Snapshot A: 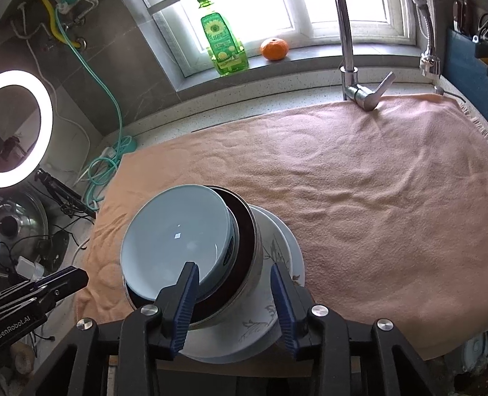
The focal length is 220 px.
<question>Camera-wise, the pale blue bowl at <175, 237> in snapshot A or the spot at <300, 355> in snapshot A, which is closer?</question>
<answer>The spot at <300, 355> in snapshot A, it seems.</answer>
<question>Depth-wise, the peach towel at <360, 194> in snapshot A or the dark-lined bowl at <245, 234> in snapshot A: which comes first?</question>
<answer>That would be the dark-lined bowl.</answer>
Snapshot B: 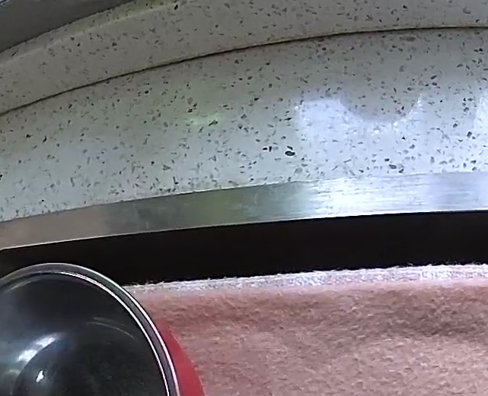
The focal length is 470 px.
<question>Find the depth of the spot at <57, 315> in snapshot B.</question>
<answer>16.0 cm from the camera.</answer>
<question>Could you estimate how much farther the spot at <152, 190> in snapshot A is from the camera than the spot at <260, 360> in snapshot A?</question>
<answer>Something like 20.8 cm.</answer>
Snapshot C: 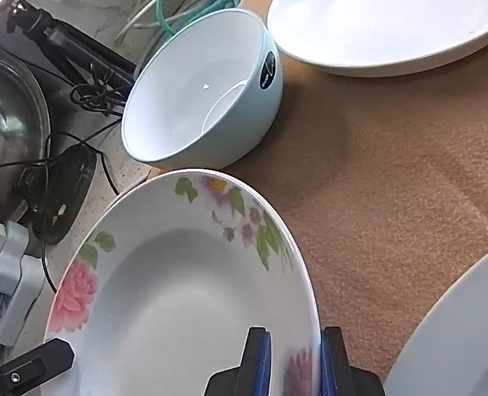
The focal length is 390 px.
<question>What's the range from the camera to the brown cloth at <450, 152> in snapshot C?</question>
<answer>Maybe 16.8 cm.</answer>
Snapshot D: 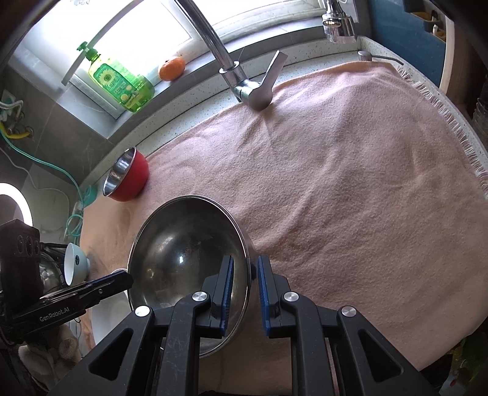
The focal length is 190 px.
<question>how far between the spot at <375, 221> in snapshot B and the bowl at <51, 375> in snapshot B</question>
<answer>Looks like 15.3 cm.</answer>
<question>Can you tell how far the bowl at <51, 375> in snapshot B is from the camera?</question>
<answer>The bowl at <51, 375> in snapshot B sits about 16.1 cm away.</answer>
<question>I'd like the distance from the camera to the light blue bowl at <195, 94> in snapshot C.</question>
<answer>25.5 cm or so.</answer>
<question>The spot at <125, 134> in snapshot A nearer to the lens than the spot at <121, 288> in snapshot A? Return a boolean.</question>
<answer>false</answer>
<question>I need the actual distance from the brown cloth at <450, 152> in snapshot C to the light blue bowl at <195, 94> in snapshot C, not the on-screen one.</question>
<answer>Straight line: 16.2 cm.</answer>
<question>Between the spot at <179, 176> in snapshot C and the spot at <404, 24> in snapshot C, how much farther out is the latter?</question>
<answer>4.0 cm behind.</answer>
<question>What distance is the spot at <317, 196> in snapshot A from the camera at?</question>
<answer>Roughly 29.9 cm.</answer>
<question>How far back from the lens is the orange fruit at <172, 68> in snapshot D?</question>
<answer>33.1 cm, roughly.</answer>
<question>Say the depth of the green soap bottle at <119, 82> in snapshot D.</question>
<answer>The camera is 30.2 cm from the green soap bottle at <119, 82> in snapshot D.</answer>
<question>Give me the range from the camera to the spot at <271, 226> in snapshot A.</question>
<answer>Depth: 23.9 cm.</answer>
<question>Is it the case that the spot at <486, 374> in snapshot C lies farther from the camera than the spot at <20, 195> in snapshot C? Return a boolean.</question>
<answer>false</answer>
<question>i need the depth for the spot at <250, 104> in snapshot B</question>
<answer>I'd say 26.0 cm.</answer>
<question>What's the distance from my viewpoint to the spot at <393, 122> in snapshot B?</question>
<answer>Its depth is about 23.1 cm.</answer>
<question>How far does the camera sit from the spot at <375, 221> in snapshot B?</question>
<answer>About 20.9 cm from the camera.</answer>
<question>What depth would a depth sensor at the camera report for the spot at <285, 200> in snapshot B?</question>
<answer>Its depth is about 22.6 cm.</answer>
